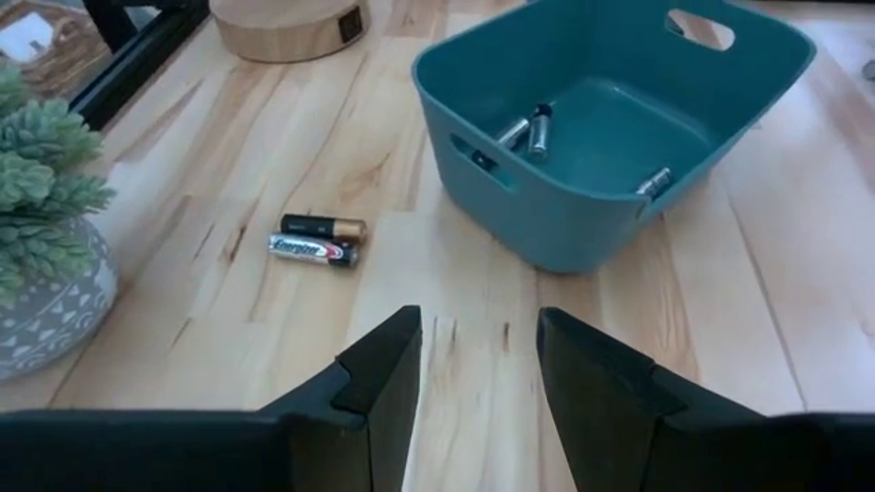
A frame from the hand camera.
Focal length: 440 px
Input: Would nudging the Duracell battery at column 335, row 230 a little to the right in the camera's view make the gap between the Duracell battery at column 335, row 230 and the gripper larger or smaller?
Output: smaller
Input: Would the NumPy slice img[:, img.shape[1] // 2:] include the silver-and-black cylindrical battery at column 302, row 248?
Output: no
